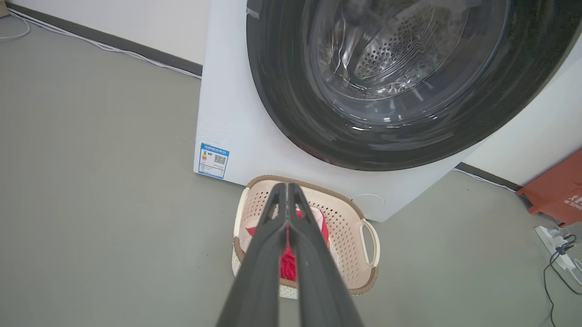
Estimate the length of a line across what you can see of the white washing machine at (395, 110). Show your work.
Physical size ≈ 63.5 cm
Edges: (198, 110), (519, 110)
Size in pixels = 519 - 198 = 321 px
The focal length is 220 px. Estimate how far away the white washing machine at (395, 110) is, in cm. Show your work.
Depth = focal length × physical size / size in pixels = 220 × 63.5 / 321 = 43.5 cm
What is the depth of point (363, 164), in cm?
50.6
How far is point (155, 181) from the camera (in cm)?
59.1
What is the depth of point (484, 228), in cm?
104.8
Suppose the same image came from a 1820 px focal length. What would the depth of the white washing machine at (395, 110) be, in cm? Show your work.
Depth = focal length × physical size / size in pixels = 1820 × 63.5 / 321 = 360.0 cm
